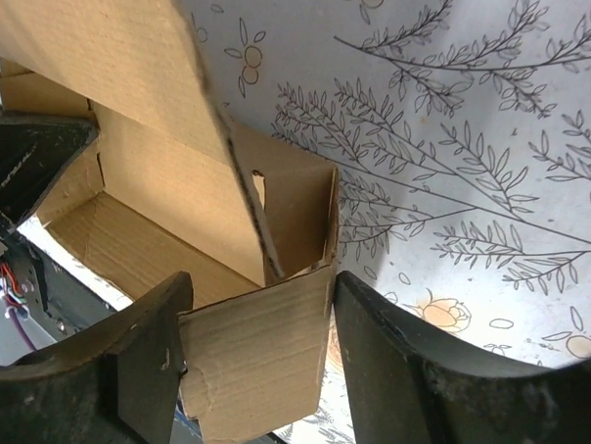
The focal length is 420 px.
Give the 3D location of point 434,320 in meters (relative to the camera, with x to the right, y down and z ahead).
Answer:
(0.059, 0.042, 0.184)

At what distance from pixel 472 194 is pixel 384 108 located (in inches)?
1.77

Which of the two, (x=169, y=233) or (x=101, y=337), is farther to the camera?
(x=169, y=233)

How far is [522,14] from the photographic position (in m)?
0.13

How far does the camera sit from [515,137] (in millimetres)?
143

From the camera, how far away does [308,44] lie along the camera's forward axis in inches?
6.68

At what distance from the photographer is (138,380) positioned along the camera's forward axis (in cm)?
8.4

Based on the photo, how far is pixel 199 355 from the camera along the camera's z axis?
0.13 m

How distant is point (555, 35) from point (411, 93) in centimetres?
4.4

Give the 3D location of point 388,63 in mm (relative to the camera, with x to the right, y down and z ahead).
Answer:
(33, -57, 155)

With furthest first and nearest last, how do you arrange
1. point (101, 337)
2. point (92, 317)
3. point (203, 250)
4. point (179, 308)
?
point (92, 317) → point (203, 250) → point (179, 308) → point (101, 337)

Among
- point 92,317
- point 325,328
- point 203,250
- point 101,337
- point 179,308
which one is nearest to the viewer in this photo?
point 101,337

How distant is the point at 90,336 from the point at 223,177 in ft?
0.44

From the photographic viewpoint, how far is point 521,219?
0.494ft

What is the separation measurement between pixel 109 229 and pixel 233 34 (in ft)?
0.49

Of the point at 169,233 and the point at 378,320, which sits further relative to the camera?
the point at 169,233

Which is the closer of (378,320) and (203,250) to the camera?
(378,320)

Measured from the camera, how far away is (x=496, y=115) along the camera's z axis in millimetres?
143

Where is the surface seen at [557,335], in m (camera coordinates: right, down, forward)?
(0.094, 0.041, 0.158)

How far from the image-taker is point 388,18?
0.15 meters

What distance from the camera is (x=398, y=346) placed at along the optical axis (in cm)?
8.1

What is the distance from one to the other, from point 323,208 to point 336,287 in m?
0.04
